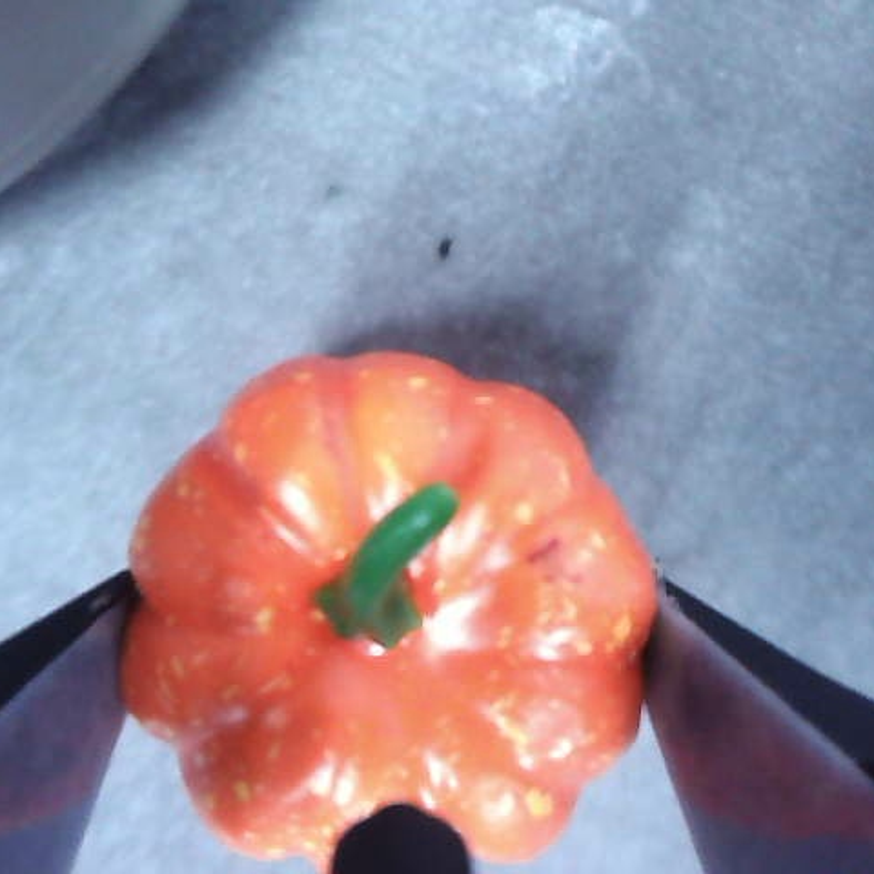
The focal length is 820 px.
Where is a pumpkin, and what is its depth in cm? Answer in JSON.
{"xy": [390, 707], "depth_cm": 9.6}
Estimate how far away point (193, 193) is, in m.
0.16
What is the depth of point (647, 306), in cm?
15.9
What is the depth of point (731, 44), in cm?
15.4
